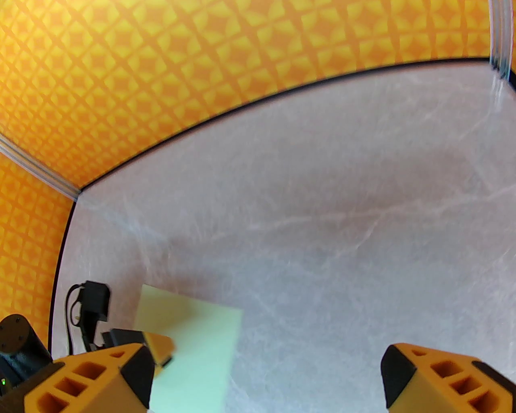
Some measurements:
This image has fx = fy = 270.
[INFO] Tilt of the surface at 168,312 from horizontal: 0 degrees
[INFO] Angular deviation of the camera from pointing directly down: 39 degrees
